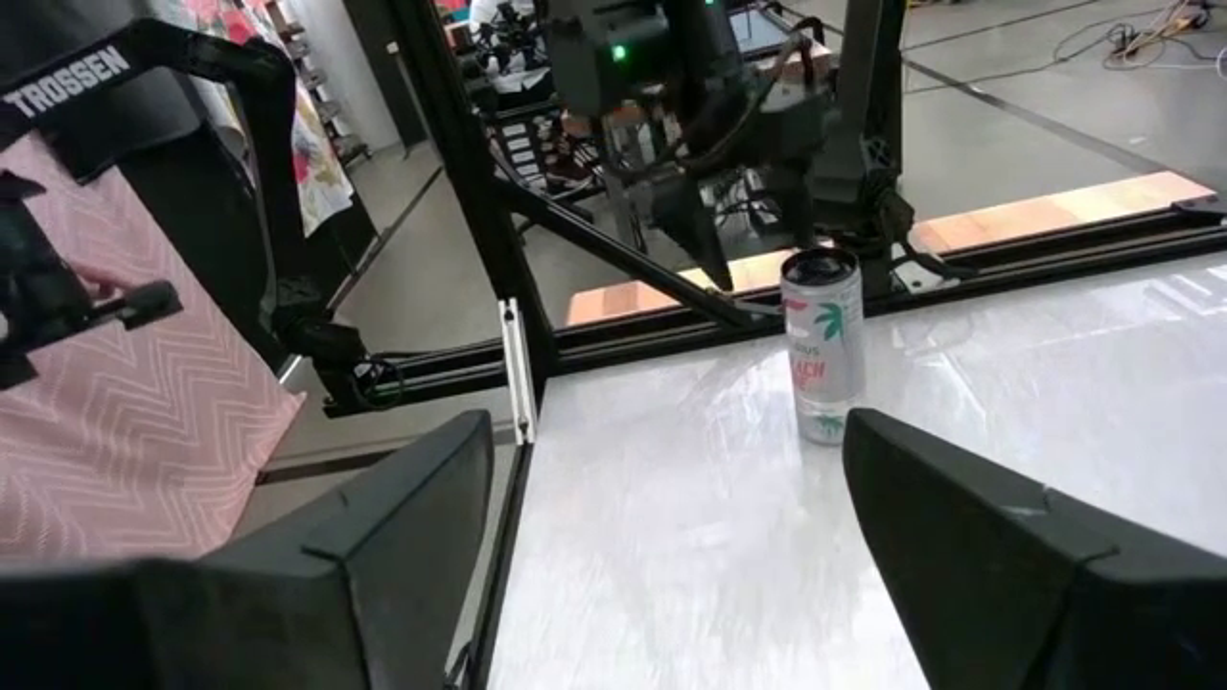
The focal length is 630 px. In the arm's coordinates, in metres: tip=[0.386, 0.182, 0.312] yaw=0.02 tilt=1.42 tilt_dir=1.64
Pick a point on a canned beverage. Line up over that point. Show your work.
Canned beverage: at (819, 275)
Going straight down, the gripper lands: below the picture
Offset right in the picture ~ 0.102 m
Offset up in the picture ~ 0.333 m
Picture right, in the arm's axes = (cos(yaw), sin(yaw)) = (cos(0.02), sin(0.02)) = (1.000, 0.020)
Picture up, in the arm's axes = (-sin(yaw), cos(yaw)) = (-0.020, 1.000)
Move = offset right * picture right + offset up * picture up = 0.102 * (1.000, 0.020) + 0.333 * (-0.020, 1.000) = (0.095, 0.335) m
Target = tip + move = (0.386, 0.182) + (0.095, 0.335) = (0.481, 0.517) m
Length of the move = sqrt(0.095**2 + 0.335**2) = 0.348 m
Lined up before the move (within 0.02 m)? 0.348 >= 0.02, so no
